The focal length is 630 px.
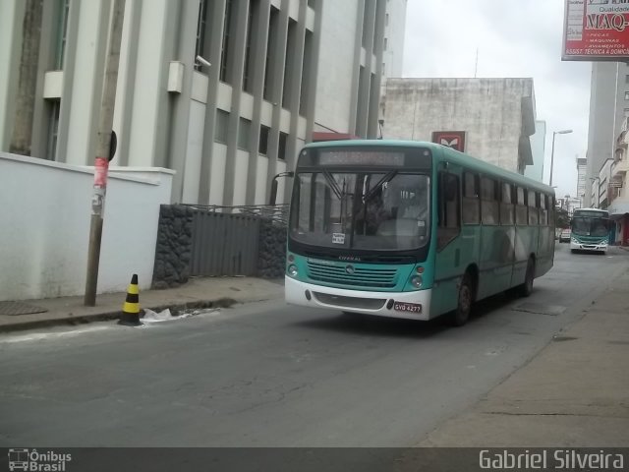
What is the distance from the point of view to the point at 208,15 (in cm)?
1906

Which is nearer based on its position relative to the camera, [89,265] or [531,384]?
[531,384]

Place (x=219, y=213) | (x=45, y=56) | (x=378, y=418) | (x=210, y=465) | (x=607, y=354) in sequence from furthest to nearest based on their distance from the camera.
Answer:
1. (x=45, y=56)
2. (x=219, y=213)
3. (x=607, y=354)
4. (x=378, y=418)
5. (x=210, y=465)

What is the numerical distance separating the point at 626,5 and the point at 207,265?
1104cm

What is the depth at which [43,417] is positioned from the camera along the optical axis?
17.3ft

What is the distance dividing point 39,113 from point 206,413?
53.0 feet

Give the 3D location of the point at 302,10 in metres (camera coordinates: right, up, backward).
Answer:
(-0.45, 8.28, -23.03)

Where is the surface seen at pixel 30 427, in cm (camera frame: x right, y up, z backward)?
(-227, -153, -502)

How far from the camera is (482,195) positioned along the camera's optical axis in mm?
11820

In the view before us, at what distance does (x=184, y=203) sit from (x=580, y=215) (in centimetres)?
3139

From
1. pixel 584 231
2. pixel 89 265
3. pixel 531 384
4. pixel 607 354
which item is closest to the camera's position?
pixel 531 384

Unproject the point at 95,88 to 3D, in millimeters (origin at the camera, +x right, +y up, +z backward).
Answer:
(-6234, 4217, -17875)

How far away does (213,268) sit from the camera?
15297 mm

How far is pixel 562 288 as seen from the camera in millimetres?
18641

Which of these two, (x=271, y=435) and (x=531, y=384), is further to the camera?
(x=531, y=384)

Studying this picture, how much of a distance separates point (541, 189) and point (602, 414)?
12200 mm

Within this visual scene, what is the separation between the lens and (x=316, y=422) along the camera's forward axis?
5504 mm

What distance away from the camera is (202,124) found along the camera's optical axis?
1872 cm

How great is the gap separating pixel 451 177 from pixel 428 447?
20.1ft

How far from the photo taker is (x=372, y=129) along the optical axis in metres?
30.1

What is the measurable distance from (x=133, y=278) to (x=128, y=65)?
9.31m

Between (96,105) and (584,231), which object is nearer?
(96,105)

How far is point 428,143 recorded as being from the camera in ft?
32.3
